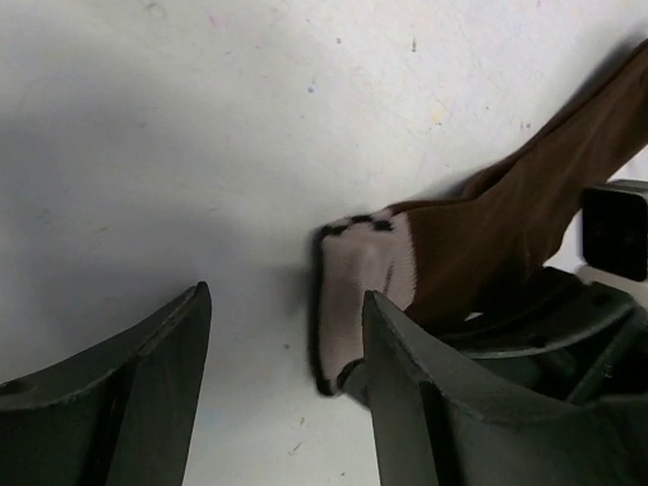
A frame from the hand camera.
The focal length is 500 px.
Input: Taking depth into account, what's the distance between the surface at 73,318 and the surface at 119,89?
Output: approx. 6.0 cm
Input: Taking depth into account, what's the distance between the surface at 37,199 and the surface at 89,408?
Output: approx. 6.4 cm
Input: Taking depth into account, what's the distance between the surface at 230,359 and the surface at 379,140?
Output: approx. 9.3 cm
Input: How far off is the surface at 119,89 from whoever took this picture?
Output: approx. 11.5 cm
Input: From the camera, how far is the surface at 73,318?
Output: approx. 12.8 cm
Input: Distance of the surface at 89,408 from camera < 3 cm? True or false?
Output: false
